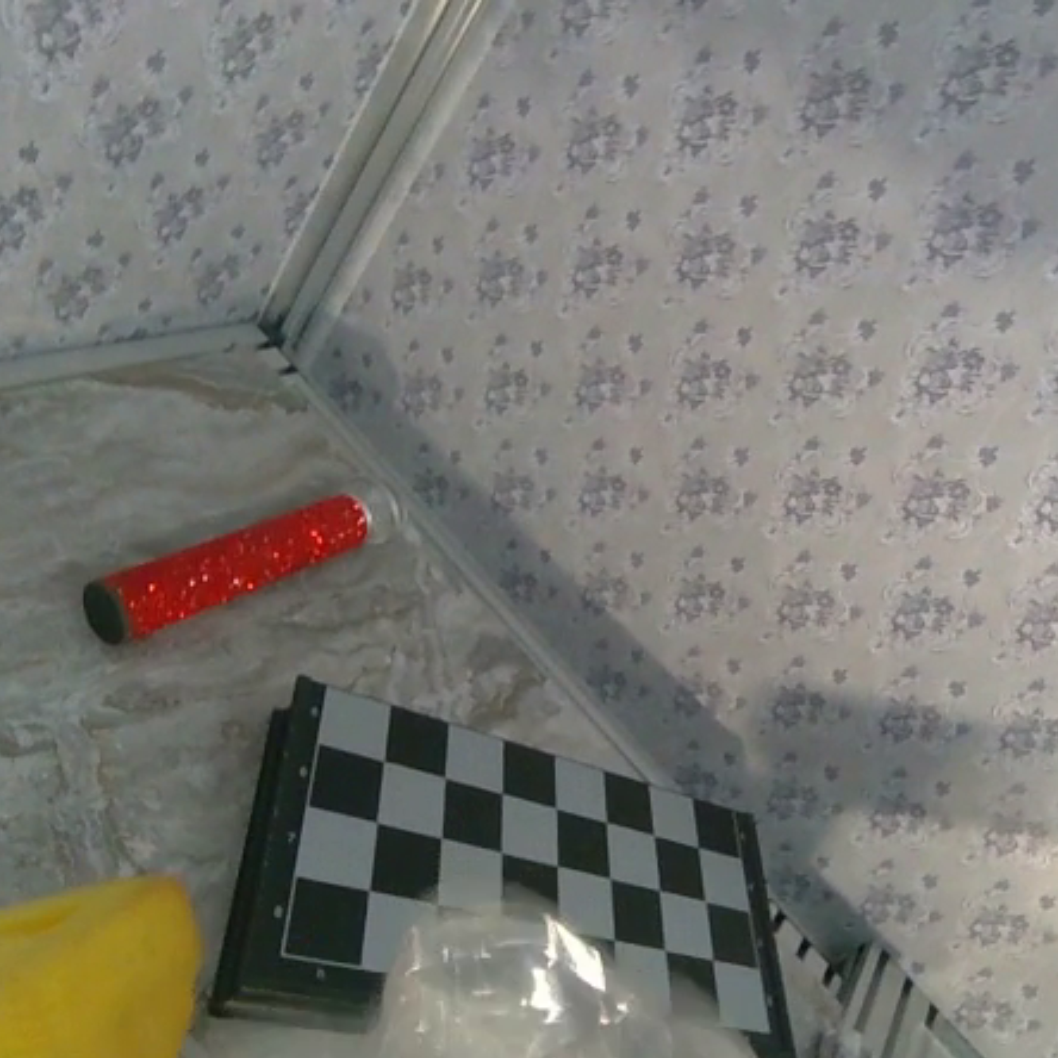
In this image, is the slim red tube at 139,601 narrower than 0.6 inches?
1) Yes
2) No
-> 2
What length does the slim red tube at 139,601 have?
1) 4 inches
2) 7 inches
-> 2
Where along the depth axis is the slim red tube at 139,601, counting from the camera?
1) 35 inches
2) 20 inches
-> 2
